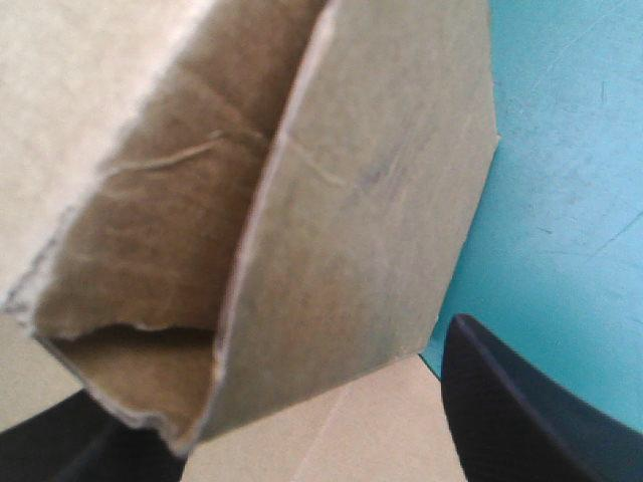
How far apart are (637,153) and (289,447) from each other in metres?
0.211

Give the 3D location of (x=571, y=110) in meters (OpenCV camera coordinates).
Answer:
(0.111, -0.047, 0.222)

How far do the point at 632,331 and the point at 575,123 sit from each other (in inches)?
3.58

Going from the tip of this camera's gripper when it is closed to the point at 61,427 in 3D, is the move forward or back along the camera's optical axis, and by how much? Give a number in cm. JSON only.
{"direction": "back", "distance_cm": 5.1}

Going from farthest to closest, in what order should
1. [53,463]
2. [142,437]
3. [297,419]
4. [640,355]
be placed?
[297,419] → [640,355] → [142,437] → [53,463]

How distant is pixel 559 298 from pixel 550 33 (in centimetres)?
12.0

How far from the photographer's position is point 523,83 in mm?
231

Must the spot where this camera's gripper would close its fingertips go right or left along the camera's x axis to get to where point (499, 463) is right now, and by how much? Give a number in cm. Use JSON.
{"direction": "right", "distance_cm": 3.1}

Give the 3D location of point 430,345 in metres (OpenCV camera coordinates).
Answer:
(0.052, 0.060, 0.234)

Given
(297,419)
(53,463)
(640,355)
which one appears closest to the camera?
(53,463)

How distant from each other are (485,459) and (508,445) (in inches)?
0.50

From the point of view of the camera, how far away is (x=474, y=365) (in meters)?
0.100

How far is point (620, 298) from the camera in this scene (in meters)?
0.207

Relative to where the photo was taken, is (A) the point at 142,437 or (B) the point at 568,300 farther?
(B) the point at 568,300

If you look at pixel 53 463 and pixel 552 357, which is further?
pixel 552 357

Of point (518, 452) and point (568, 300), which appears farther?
point (568, 300)

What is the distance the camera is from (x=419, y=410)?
0.760 ft

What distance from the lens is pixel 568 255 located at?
0.216 m

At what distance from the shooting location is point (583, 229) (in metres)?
0.215

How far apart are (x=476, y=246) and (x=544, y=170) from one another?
4.5 cm

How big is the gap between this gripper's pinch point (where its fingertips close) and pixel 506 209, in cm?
13.9

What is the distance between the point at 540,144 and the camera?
0.739 ft

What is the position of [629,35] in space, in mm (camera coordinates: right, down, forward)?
(134, -79, 216)

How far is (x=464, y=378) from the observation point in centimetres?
10.5

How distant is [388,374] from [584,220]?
0.112 metres

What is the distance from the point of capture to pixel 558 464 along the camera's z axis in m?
0.068

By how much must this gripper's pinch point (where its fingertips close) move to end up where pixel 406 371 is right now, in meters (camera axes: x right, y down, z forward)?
(0.040, 0.041, 0.114)
